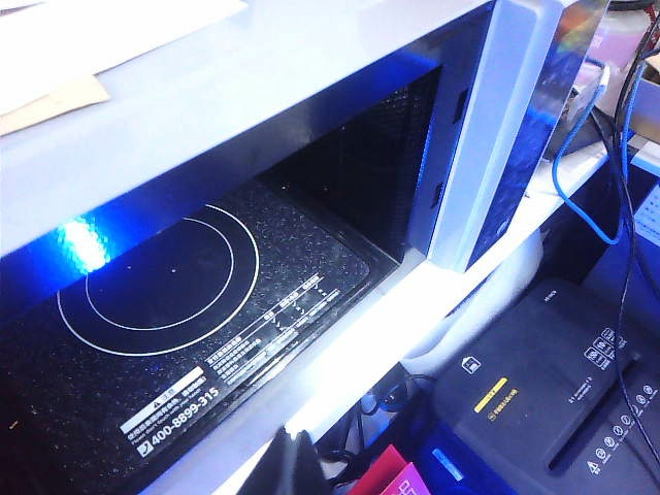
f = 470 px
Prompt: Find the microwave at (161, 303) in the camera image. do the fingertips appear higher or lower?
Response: The fingertips are lower in the camera image.

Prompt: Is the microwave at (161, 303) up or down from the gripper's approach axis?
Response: Go down.

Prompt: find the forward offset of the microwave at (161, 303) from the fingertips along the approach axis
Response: The microwave at (161, 303) is 23.6 cm ahead.

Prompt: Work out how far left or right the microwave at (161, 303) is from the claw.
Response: 13.2 cm to the left or so.

